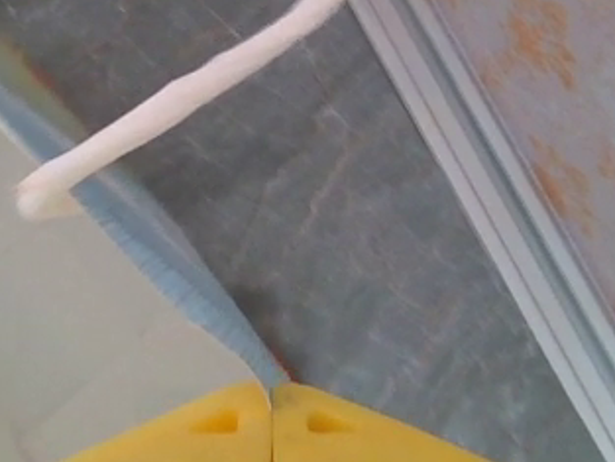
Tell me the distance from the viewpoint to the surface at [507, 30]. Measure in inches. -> 14.6 in
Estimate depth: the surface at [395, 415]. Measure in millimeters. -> 361 mm
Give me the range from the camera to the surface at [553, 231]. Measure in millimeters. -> 405 mm
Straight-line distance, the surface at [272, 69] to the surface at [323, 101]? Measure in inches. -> 1.2 in
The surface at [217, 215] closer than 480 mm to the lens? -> yes
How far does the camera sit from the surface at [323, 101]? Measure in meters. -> 0.373 m
